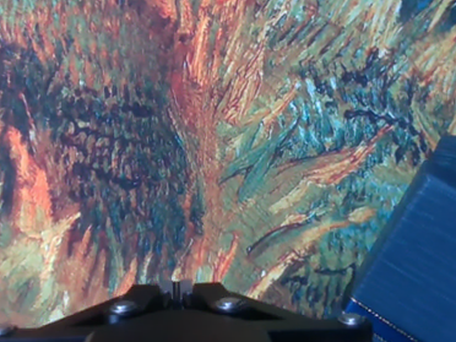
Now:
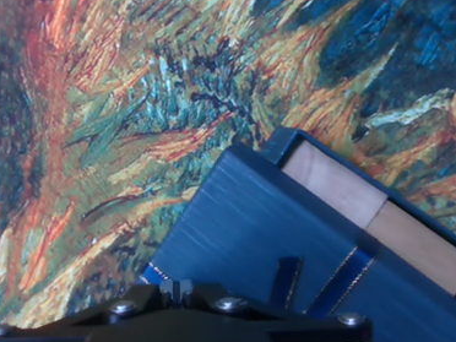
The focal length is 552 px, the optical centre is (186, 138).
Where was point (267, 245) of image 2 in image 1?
out of view
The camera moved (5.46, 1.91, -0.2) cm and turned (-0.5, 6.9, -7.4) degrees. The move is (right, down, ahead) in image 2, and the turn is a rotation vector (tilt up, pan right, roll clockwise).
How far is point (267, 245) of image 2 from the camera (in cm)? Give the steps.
Match in image 1: out of view, so can't triangulate
Depth by eye ≈ 25.8 cm
